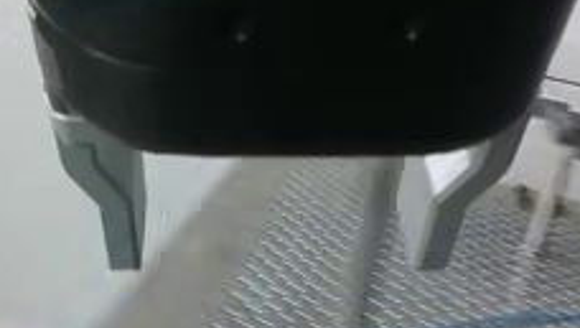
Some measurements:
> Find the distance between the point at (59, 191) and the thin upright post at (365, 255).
121.0 centimetres
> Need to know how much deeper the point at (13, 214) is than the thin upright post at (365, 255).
115.7 centimetres
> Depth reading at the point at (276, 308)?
46.3 centimetres
